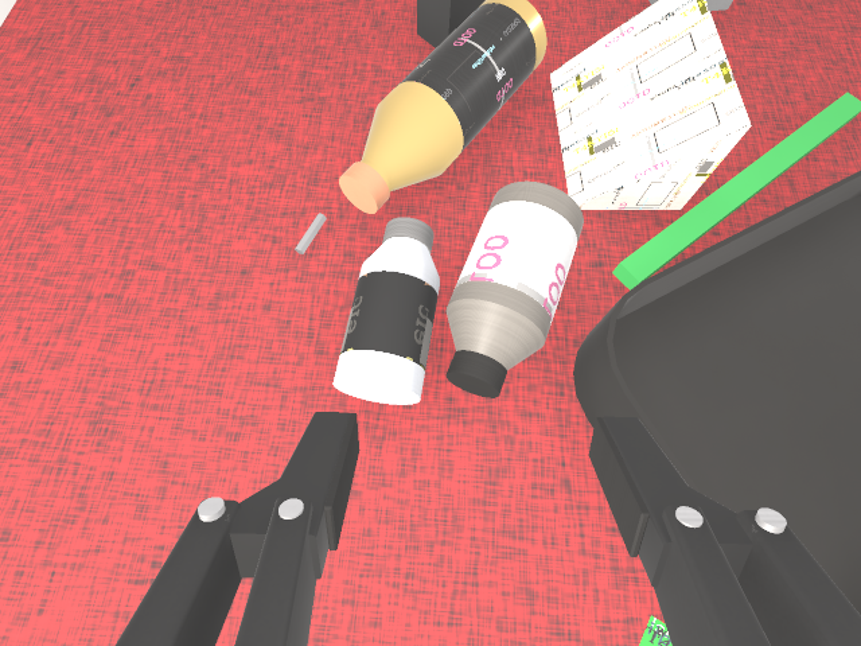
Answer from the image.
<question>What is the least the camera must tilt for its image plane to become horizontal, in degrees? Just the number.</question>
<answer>23</answer>
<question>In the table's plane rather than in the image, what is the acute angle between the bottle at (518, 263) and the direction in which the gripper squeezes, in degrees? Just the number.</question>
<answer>69</answer>
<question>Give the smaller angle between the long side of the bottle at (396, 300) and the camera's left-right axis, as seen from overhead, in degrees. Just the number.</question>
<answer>81</answer>
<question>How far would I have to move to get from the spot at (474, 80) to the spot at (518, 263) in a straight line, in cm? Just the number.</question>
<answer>13.6</answer>
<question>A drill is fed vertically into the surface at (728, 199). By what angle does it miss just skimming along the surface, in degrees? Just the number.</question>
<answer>89</answer>
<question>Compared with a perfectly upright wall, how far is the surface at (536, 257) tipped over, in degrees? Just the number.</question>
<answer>75</answer>
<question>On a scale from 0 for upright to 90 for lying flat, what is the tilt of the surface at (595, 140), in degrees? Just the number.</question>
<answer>45</answer>
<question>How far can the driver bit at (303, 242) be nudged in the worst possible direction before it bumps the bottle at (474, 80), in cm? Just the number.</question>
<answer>2.2</answer>
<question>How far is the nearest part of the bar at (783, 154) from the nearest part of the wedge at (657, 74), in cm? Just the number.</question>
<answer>0.6</answer>
